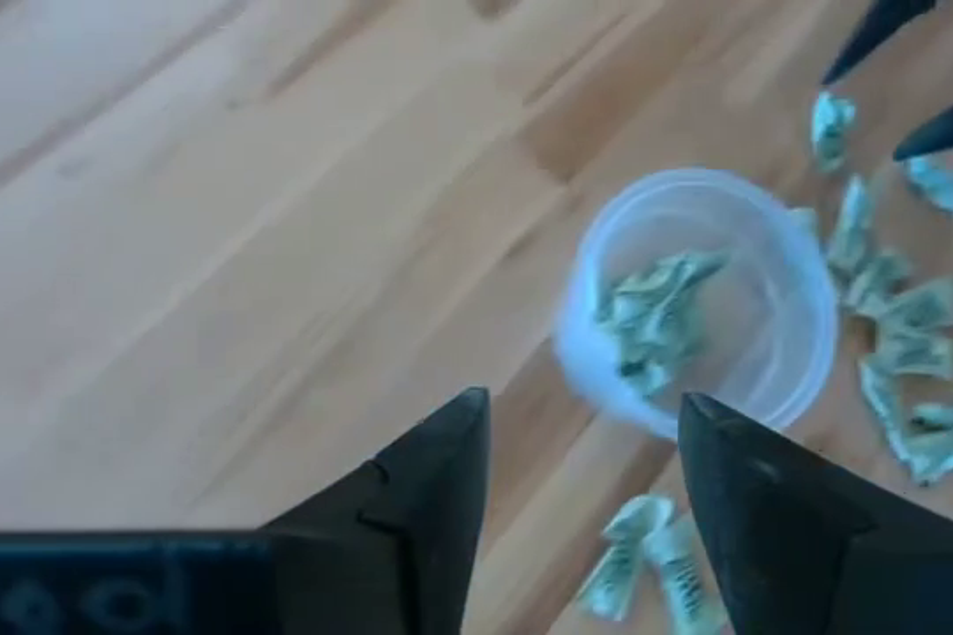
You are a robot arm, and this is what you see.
The pale green paper sachet at pixel [604, 593] sideways from the fingers: how far, in cm? Number only. Positive means right.
Answer: 1.9
How much up-down offset separates the pale green paper sachet at pixel [604, 593] from the TCP's approach line in the tool frame, in cm? Number only. Positive means up.
Answer: -14.9
How much does the wrist need to advance for the fingertips to be even with the pale green paper sachet at pixel [604, 593], in cm? Number only.
Answer: 10.6
